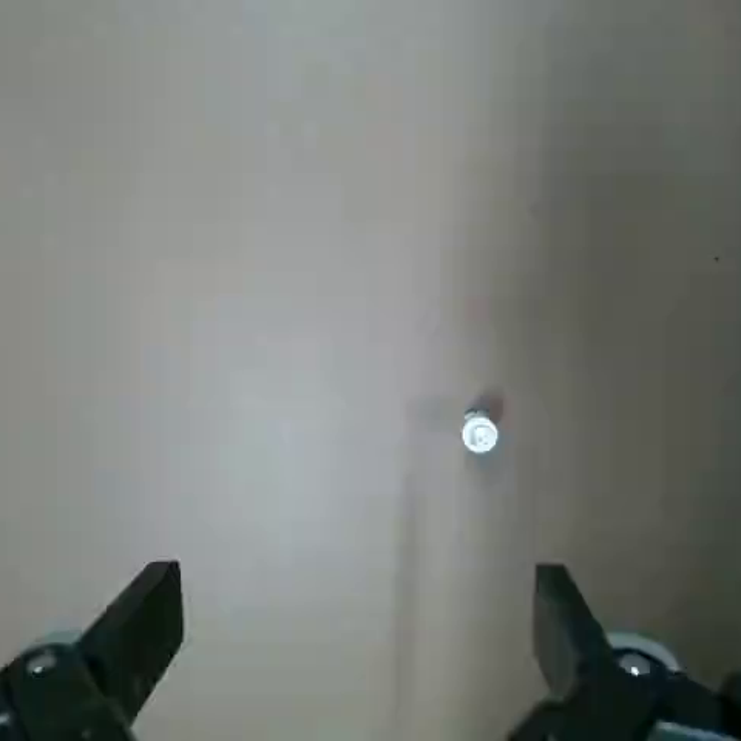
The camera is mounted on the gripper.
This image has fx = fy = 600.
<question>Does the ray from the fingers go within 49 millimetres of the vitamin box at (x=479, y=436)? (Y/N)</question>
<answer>N</answer>
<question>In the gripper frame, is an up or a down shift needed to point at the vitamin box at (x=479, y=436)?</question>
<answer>It's down in the gripper's frame.</answer>
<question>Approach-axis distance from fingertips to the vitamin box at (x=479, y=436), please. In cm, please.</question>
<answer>Around 40.7 centimetres forward.</answer>
